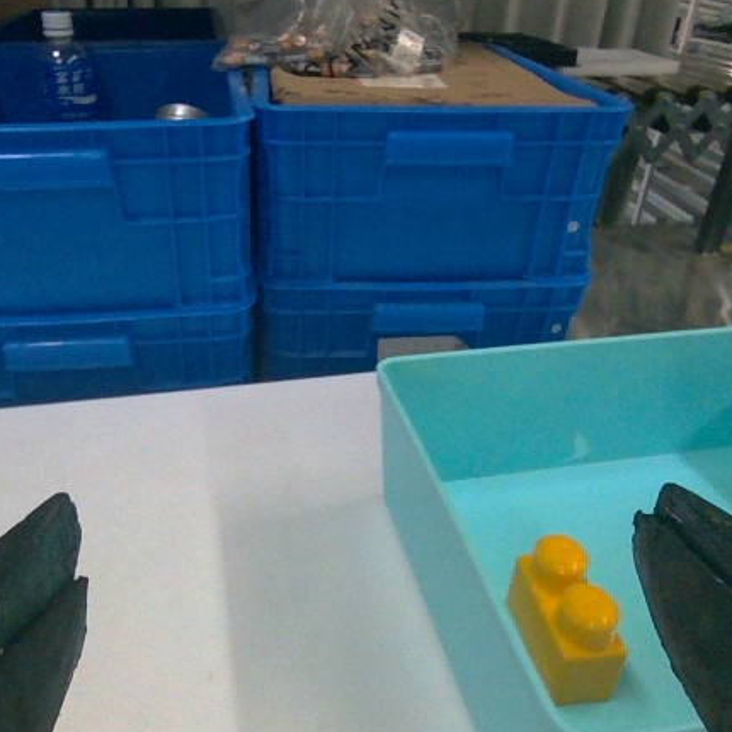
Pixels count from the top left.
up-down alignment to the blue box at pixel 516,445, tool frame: down: 0.222 m
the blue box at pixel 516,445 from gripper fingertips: 0.389 m
